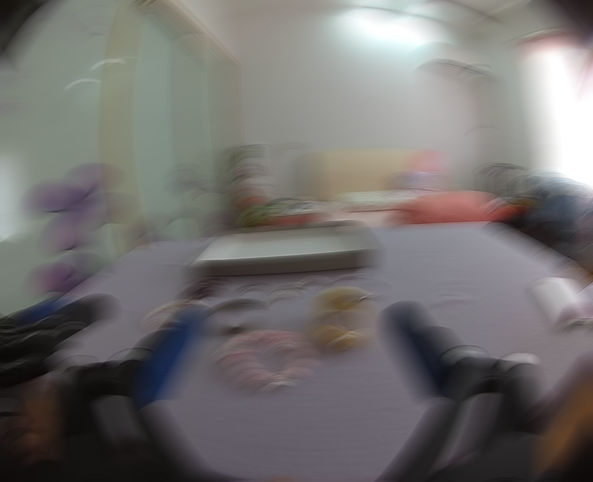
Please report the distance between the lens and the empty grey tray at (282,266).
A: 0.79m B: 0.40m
B
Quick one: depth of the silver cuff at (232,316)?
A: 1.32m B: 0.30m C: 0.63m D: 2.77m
B
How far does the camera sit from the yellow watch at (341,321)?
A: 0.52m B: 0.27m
B
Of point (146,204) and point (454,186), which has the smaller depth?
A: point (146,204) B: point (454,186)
A
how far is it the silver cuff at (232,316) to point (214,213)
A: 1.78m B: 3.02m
A
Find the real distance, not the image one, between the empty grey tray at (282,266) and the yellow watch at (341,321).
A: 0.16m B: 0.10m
A
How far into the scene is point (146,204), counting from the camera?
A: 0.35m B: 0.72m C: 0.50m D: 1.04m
D
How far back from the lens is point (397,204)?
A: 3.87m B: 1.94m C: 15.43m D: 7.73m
B
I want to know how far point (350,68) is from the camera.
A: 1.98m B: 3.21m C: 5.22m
A
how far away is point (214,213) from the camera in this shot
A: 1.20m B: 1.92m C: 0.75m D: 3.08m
B
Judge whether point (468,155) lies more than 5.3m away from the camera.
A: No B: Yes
A
